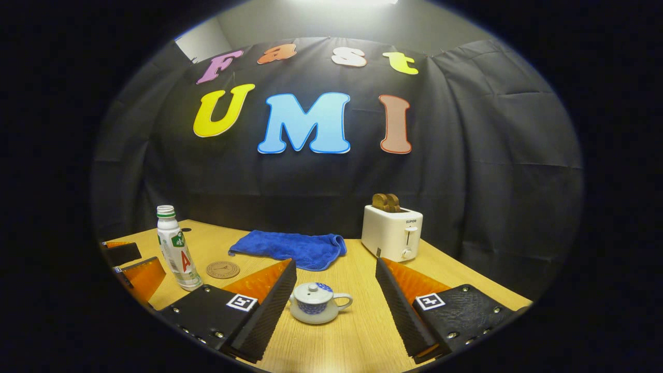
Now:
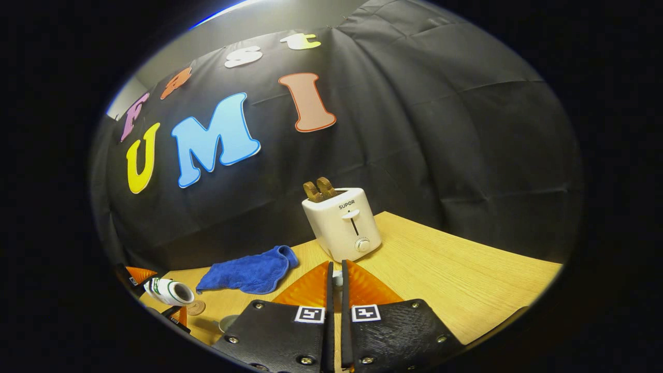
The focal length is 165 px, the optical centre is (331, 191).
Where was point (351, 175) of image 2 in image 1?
[405, 199]
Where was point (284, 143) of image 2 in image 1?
[366, 154]
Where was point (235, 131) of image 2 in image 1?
[332, 126]
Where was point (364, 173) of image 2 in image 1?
[414, 201]
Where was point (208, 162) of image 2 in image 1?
[297, 141]
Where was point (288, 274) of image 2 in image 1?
[336, 259]
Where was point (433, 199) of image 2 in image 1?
[457, 239]
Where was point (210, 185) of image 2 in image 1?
[290, 161]
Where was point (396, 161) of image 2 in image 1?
[443, 200]
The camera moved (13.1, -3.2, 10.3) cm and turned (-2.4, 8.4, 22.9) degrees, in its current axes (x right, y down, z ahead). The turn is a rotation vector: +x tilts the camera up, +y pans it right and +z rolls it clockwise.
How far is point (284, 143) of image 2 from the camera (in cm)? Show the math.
In image 1: (366, 154)
Lens distortion: too large to triangulate
Depth by eye ≈ 51.8 cm
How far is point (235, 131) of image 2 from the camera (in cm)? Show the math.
In image 1: (332, 126)
Lens distortion: too large to triangulate
Depth by eye ≈ 45.8 cm
